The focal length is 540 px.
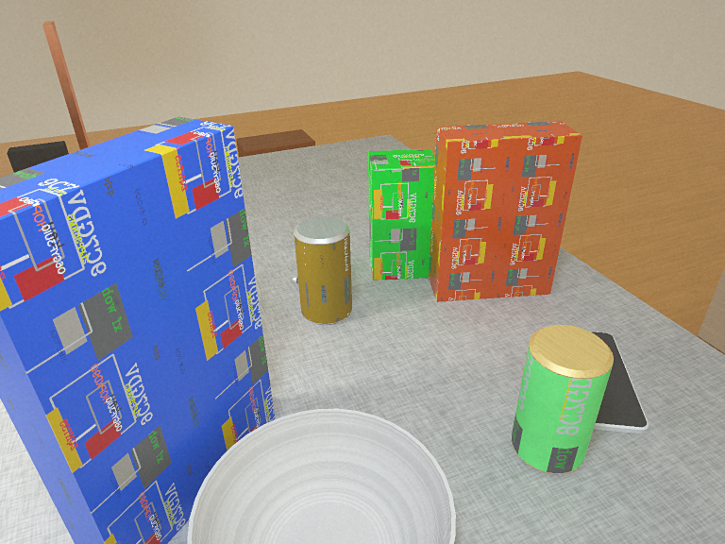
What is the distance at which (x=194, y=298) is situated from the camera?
387 mm

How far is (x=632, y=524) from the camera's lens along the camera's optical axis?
43.9 cm

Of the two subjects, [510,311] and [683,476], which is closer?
[683,476]

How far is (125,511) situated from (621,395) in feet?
1.533

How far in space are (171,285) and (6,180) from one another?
0.113 meters

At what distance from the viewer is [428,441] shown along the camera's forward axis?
0.514 m

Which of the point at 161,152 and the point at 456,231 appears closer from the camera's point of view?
the point at 161,152

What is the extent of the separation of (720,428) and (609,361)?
0.195 m

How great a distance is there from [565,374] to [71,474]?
0.353 m

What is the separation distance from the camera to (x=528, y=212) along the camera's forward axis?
2.135ft

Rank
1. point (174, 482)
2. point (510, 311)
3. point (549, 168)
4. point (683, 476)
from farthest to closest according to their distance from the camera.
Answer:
point (510, 311) → point (549, 168) → point (683, 476) → point (174, 482)

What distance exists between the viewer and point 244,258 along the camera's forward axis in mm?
425

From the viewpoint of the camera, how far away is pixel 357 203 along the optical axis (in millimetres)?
976

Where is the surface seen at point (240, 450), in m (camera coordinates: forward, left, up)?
(0.442, 0.101, -0.147)

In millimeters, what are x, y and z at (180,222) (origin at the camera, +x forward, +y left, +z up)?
(356, 121, 33)

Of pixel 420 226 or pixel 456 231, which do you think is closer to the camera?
pixel 456 231

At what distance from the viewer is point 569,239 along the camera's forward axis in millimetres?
2727

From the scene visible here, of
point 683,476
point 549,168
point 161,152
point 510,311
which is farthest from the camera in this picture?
point 510,311

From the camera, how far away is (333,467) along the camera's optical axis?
0.470 meters

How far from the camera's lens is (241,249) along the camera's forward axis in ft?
1.373

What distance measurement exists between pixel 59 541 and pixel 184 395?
17.0cm

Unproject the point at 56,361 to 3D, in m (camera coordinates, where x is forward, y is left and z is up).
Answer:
(0.301, 0.172, -0.050)

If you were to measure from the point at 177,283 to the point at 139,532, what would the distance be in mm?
191
